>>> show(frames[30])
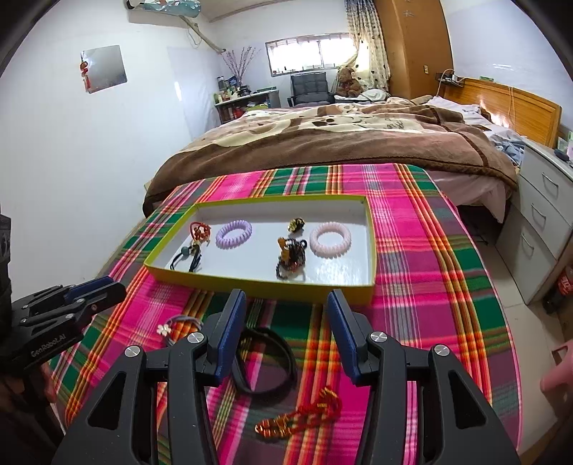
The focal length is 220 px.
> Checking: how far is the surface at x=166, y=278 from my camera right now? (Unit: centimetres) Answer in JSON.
{"answer_cm": 25.2}
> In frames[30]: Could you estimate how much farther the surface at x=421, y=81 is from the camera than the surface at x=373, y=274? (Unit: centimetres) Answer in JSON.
{"answer_cm": 120.4}
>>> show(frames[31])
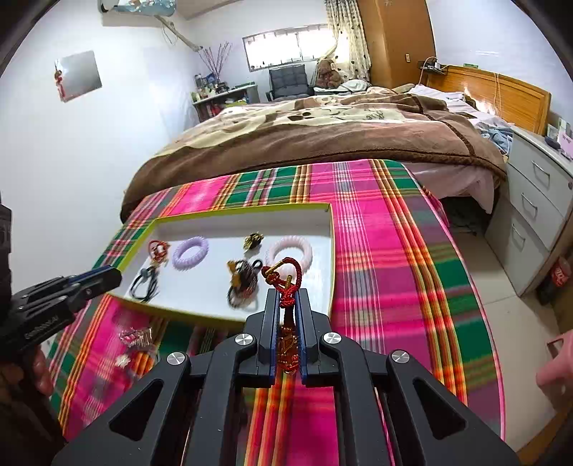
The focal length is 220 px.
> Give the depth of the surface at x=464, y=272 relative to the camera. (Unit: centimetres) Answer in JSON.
{"answer_cm": 17.6}
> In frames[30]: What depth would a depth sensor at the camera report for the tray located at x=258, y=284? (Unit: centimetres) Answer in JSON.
{"answer_cm": 20.2}
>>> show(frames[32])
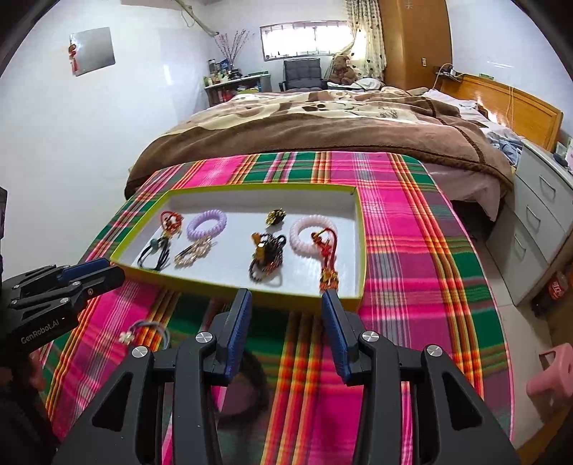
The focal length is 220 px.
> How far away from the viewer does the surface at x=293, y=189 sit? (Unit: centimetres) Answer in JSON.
{"answer_cm": 26.7}
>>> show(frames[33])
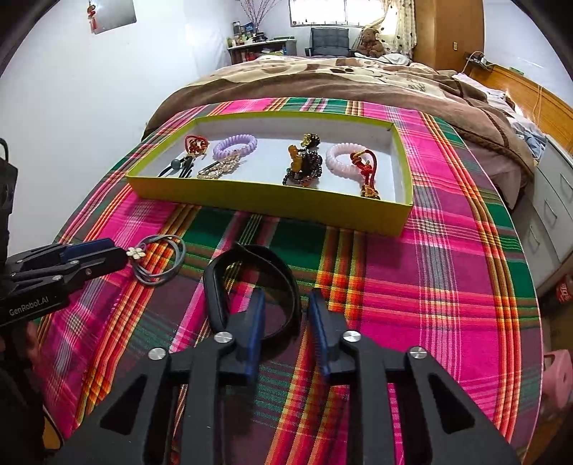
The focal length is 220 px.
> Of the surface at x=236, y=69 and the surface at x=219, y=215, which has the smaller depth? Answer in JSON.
{"answer": "surface at x=219, y=215"}
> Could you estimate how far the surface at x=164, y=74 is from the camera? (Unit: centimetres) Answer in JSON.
{"answer_cm": 120.9}
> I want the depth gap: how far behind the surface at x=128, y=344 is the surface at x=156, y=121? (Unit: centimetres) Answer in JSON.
{"answer_cm": 60.3}
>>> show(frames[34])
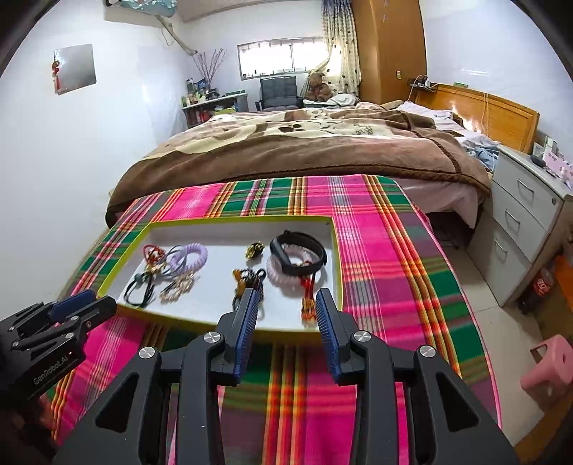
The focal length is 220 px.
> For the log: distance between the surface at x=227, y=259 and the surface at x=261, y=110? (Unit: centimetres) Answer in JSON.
{"answer_cm": 258.4}
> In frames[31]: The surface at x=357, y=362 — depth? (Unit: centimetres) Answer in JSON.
{"answer_cm": 6.1}
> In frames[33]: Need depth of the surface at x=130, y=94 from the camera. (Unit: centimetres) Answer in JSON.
{"answer_cm": 100.7}
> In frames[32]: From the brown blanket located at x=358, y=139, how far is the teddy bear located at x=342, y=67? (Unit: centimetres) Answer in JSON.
{"answer_cm": 217.3}
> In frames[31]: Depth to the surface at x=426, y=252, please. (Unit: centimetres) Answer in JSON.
{"answer_cm": 20.9}
